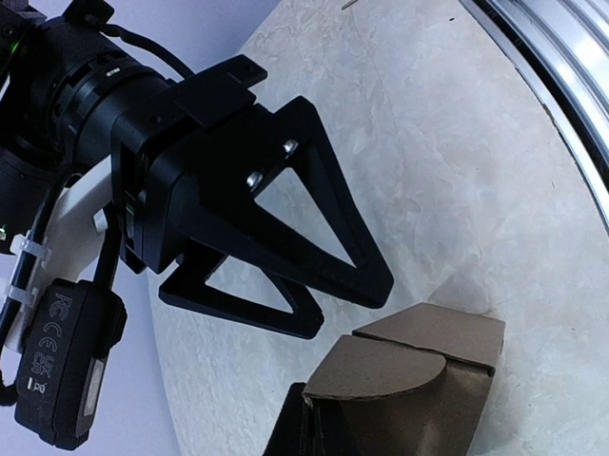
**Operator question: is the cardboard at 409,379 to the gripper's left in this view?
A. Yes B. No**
B

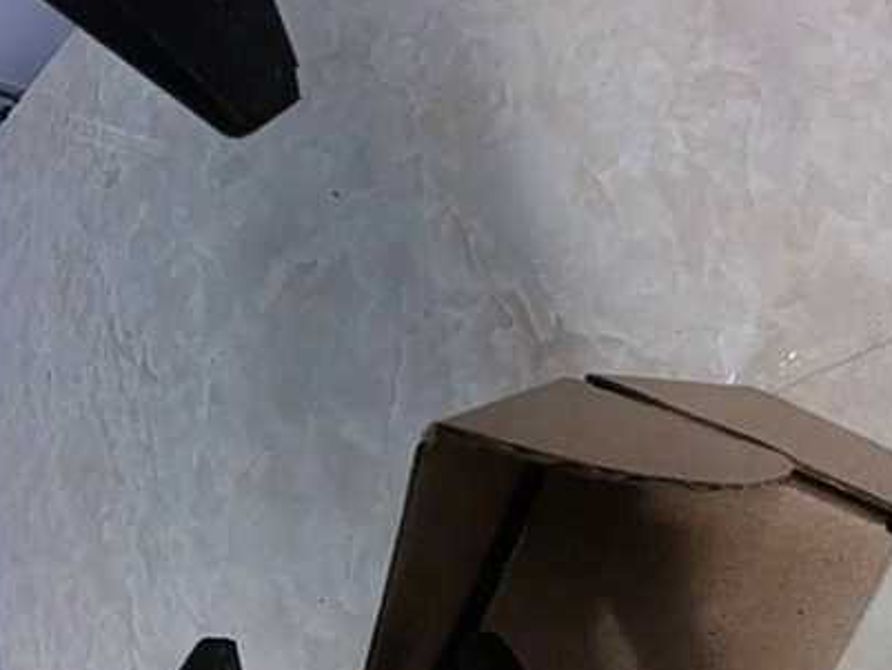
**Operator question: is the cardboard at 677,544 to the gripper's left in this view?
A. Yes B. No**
B

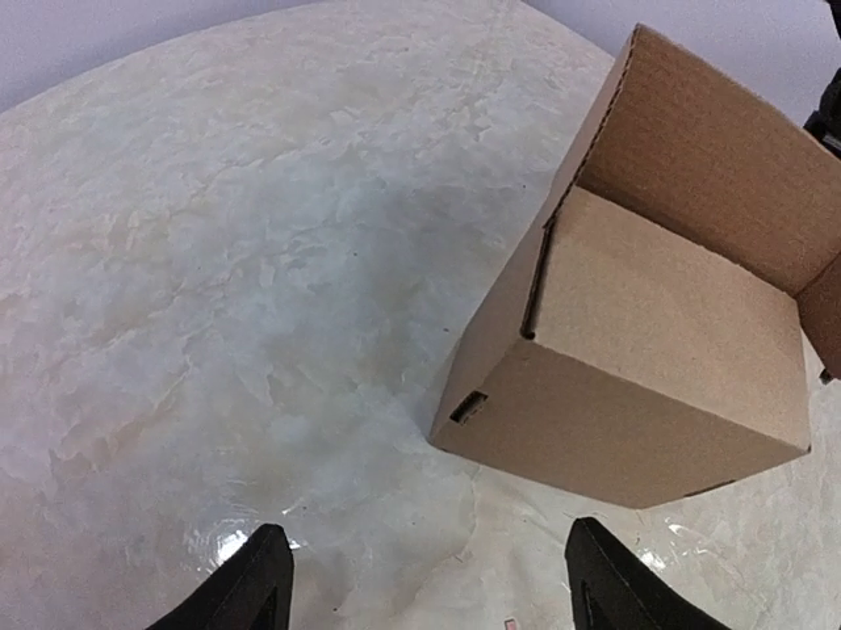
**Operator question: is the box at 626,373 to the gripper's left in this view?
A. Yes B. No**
B

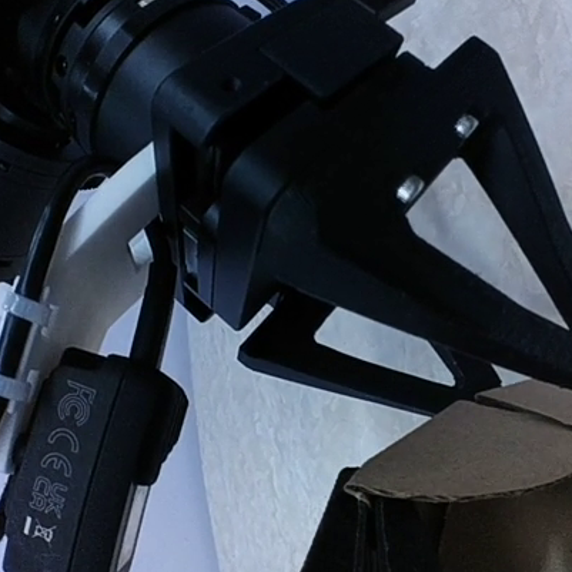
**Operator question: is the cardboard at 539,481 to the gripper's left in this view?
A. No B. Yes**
A

